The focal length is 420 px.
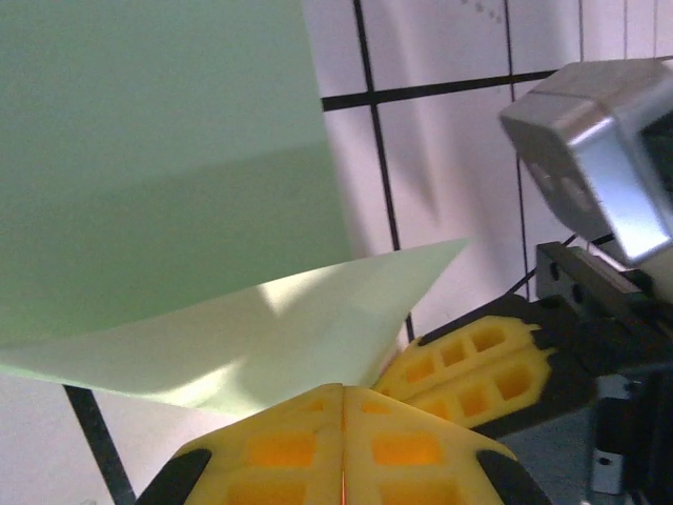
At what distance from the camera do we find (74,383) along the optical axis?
0.263 ft

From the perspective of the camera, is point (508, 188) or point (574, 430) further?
point (508, 188)

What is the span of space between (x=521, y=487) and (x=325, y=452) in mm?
28

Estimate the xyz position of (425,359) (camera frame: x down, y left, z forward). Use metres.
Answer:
(0.034, -0.030, 0.137)

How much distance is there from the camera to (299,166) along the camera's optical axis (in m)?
0.113

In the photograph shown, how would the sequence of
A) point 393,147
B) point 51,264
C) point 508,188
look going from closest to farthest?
point 51,264 → point 393,147 → point 508,188

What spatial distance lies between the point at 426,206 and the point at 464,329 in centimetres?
4.7

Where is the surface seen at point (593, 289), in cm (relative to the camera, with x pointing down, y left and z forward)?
(1.0, -7.6, 12.0)

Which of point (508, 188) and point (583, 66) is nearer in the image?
point (583, 66)

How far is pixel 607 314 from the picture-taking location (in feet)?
0.367

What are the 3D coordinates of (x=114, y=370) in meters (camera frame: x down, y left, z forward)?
(0.024, 0.045, 0.085)

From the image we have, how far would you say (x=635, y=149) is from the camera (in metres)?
0.081

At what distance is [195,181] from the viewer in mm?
94

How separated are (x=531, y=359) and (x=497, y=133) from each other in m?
0.114

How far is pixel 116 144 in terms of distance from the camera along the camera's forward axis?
3.23 inches

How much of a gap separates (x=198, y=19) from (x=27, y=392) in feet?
0.272

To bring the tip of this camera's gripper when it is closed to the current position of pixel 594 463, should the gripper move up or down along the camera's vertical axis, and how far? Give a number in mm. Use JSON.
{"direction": "down", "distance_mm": 18}

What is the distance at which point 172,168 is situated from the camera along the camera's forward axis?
0.295 ft

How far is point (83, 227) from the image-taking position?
0.260 feet

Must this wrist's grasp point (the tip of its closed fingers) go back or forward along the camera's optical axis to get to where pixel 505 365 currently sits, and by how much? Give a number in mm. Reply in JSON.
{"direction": "forward", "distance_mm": 21}

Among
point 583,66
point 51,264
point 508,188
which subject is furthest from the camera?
point 508,188

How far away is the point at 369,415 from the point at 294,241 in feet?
0.174

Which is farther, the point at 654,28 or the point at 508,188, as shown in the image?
the point at 654,28

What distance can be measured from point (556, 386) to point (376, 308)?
57 mm

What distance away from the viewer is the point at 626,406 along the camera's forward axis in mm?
99

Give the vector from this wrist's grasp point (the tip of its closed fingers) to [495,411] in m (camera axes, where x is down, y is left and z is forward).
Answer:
(0.005, -0.039, 0.010)

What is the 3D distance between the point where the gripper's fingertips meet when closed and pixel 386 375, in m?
0.048
